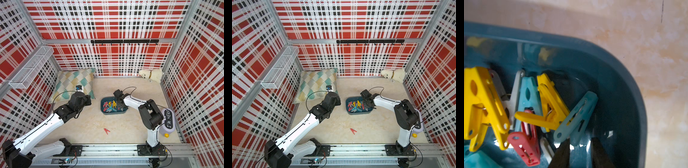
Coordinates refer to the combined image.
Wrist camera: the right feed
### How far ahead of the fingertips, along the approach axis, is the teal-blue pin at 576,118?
Estimated 0.5 in.

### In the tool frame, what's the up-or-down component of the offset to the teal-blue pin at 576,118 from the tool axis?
0.8 in up relative to the gripper axis.

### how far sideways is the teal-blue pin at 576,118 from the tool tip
For the teal-blue pin at 576,118: 0.1 in to the left.

